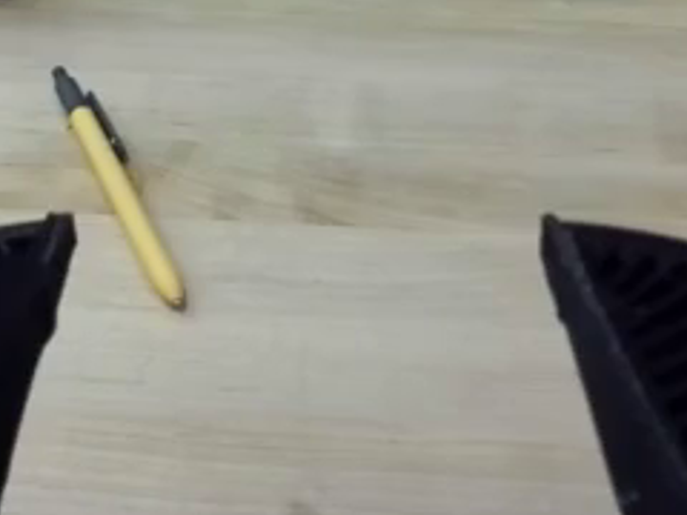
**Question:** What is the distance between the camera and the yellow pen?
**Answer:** About 0.430 m.

